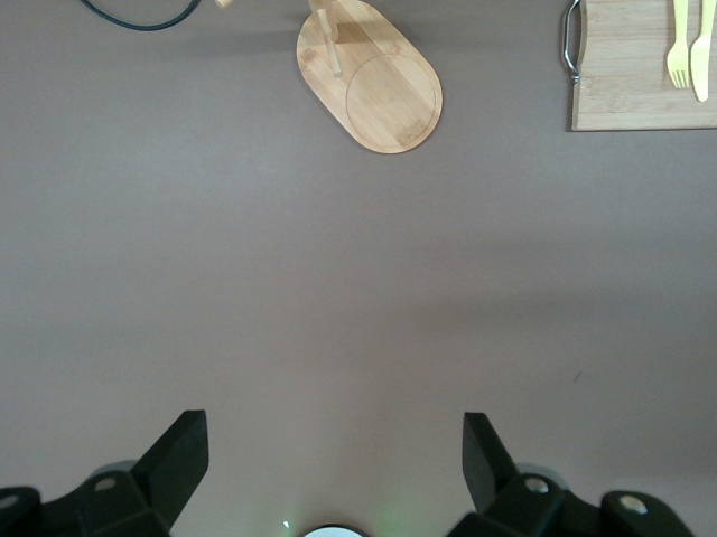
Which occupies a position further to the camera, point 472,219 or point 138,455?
point 138,455

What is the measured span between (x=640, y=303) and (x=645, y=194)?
6.26 inches

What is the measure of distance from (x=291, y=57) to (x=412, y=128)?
188 mm

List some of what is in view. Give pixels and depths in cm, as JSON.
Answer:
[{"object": "rack", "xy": [375, 78], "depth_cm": 57.3}]

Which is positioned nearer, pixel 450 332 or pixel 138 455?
pixel 450 332

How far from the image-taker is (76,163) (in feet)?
1.992

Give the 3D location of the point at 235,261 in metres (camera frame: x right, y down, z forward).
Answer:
(-0.183, -0.017, 0.628)

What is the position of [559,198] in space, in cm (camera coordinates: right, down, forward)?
(27.8, -10.5, 60.8)

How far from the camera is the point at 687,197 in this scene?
23.84 inches

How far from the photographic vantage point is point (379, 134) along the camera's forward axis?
586mm

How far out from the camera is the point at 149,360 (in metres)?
0.657

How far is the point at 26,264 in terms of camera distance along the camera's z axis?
63.3 cm

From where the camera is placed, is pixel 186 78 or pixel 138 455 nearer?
pixel 186 78

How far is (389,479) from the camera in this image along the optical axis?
687 mm

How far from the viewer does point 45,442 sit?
0.683 m

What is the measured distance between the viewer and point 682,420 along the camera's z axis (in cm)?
66.3

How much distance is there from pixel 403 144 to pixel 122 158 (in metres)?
0.393

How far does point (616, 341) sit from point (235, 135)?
0.628 metres
